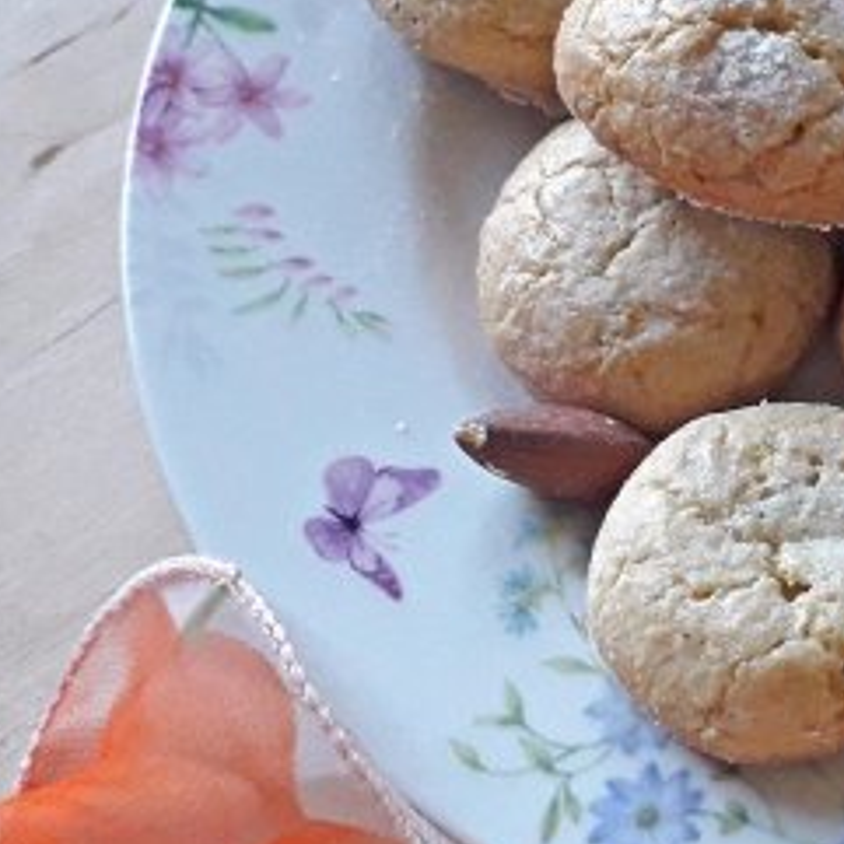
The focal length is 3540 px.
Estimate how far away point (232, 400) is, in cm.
44.2
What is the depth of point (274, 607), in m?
0.428
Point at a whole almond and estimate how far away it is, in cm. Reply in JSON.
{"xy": [555, 450], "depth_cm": 43.0}
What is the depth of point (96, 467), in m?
0.468
